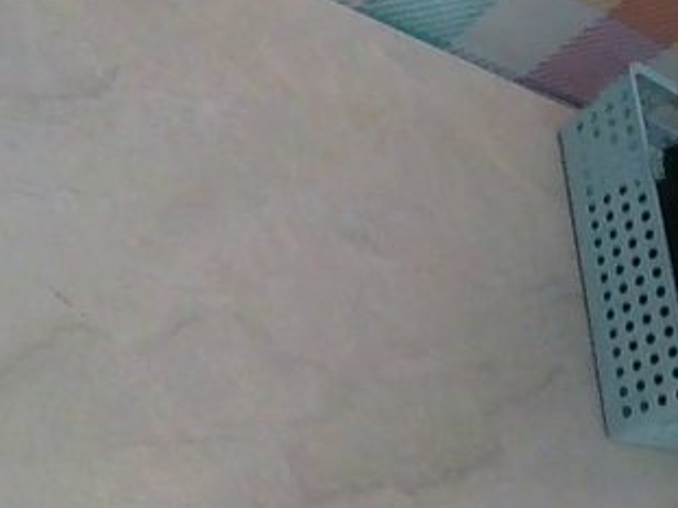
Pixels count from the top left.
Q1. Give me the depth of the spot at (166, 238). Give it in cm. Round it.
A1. 45

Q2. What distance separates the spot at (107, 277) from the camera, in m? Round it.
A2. 0.42

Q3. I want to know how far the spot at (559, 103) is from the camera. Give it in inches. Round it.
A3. 31

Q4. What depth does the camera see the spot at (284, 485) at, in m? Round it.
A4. 0.43

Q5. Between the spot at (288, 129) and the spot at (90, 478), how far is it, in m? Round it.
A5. 0.25

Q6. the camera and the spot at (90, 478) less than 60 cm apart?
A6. Yes

